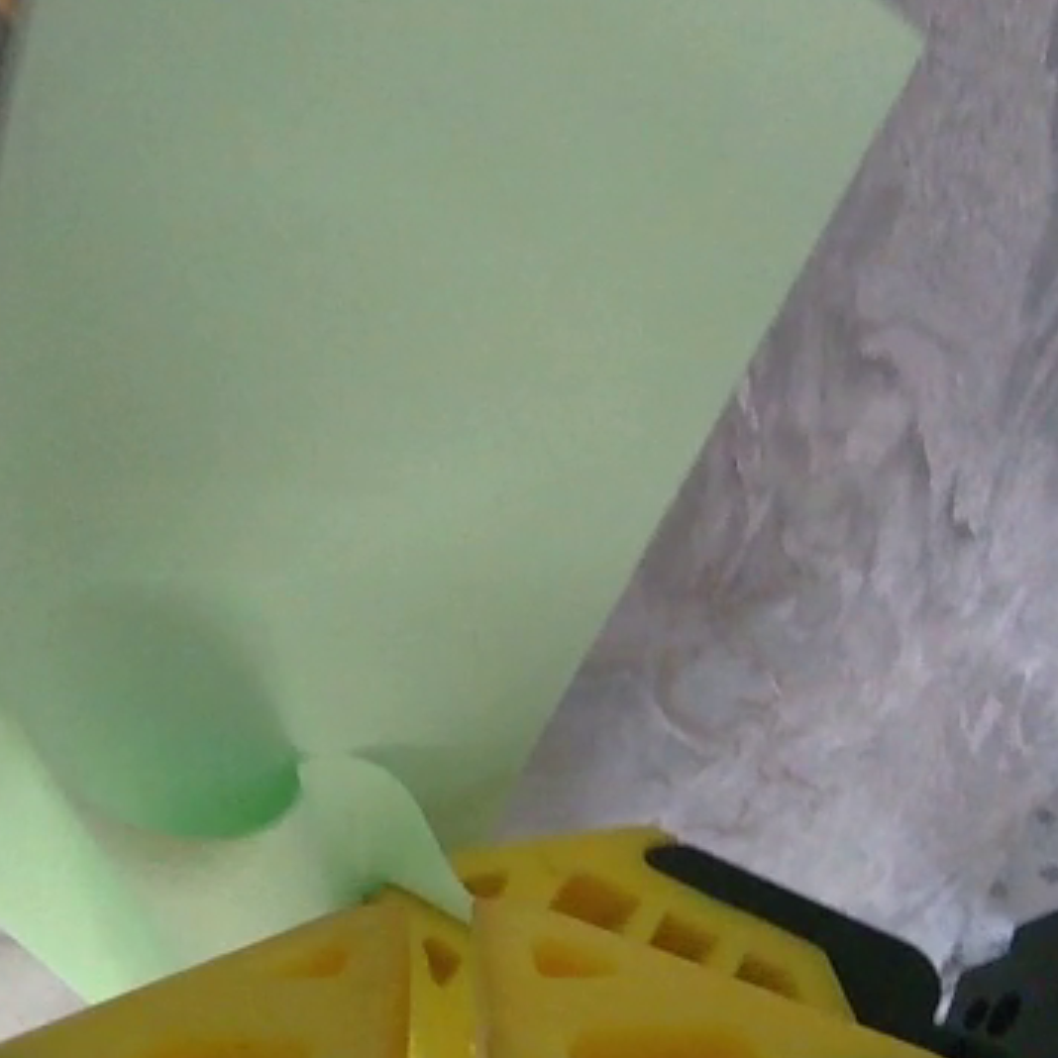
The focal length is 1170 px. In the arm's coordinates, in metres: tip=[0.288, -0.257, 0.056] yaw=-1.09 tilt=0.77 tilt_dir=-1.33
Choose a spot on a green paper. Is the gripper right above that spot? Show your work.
Green paper: pixel (435, 141)
Spot straight below the gripper: (153, 704)
Offset right in the image ≈ 0.037 m
Offset up in the image ≈ 0.049 m
Image right, in the arm's axes = (cos(yaw), sin(yaw)) = (cos(-1.09), sin(-1.09)) = (0.462, -0.887)
Image up, in the arm's axes = (-sin(yaw), cos(yaw)) = (0.887, 0.462)
Move = offset right * image right + offset up * image up = 0.037 * (0.462, -0.887) + 0.049 * (0.887, 0.462) = (0.061, -0.010) m
Goal = tip + move = (0.288, -0.257) + (0.061, -0.010) = (0.349, -0.267) m
Distance to move = sqrt(0.061^2 + (-0.010)^2) = 0.062 m
Lined up (within 0.02 m)? 0.062 >= 0.02, so no
